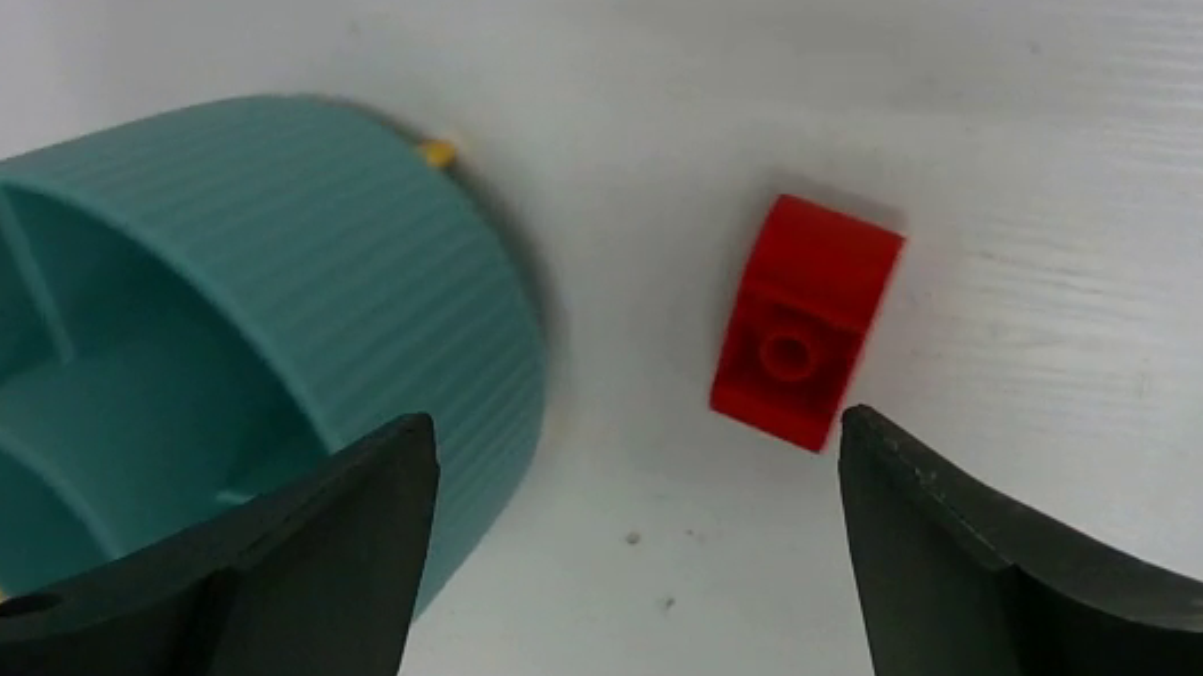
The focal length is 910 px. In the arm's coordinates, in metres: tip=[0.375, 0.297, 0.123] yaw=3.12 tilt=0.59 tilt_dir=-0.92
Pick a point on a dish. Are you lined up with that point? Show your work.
Dish: pixel (277, 293)
Going straight down, the gripper lands at: (763, 279)
Offset right in the picture ≈ -0.078 m
Offset up in the picture ≈ 0.011 m
Picture right, in the arm's axes = (cos(yaw), sin(yaw)) = (cos(3.12), sin(3.12)) = (-1.000, 0.022)
Picture up, in the arm's axes = (-sin(yaw), cos(yaw)) = (-0.022, -1.000)
Move = offset right × picture right + offset up × picture up = -0.078 × (-1.000, 0.022) + 0.011 × (-0.022, -1.000) = (0.078, -0.013) m
New position = tip + move = (0.375, 0.297) + (0.078, -0.013) = (0.453, 0.284) m
Length of the move = √(0.078² + (-0.013)²) = 0.079 m
Lined up (within 0.02 m)? 0.079 ≥ 0.02, so no
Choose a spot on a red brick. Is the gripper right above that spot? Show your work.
Red brick: pixel (804, 320)
Going straight down, the gripper lands at: (763, 279)
Offset right in the picture ≈ 0.009 m
Offset up in the picture ≈ -0.009 m
Picture right, in the arm's axes = (cos(yaw), sin(yaw)) = (cos(3.12), sin(3.12)) = (-1.000, 0.022)
Picture up, in the arm's axes = (-sin(yaw), cos(yaw)) = (-0.022, -1.000)
Move = offset right × picture right + offset up × picture up = 0.009 × (-1.000, 0.022) + (-0.009) × (-0.022, -1.000) = (-0.009, 0.009) m
New position = tip + move = (0.375, 0.297) + (-0.009, 0.009) = (0.366, 0.306) m
Length of the move = √((-0.009)² + 0.009²) = 0.013 m
Lined up (within 0.02 m)? 0.013 < 0.02, so yes
